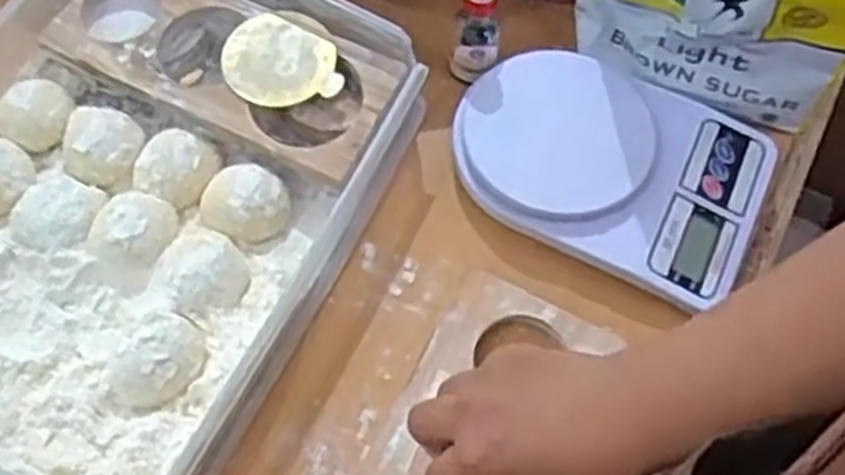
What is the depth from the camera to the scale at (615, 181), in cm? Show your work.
Edge pixels: (460, 100), (753, 236)
True span parallel to the image plane: about 21.5 cm
Apparent span = sqrt((753 - 460)^2 + (236 - 100)^2) = 323 px
Focal length: about 930 px
Distance = focal length * true span / apparent span = 930 * 21.5 / 323 = 61.9 cm
